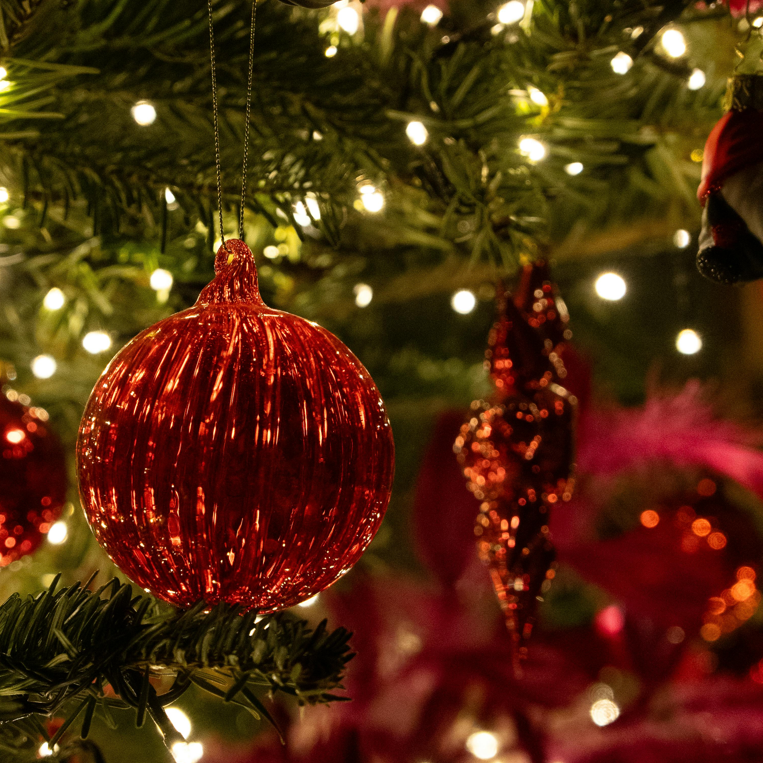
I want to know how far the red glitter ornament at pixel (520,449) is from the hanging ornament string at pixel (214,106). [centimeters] About 15.4 cm.
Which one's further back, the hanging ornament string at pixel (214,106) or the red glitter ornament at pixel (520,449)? The red glitter ornament.
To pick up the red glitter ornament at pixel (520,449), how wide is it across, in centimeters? About 3.8 cm.
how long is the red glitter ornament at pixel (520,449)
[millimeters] About 124 mm.
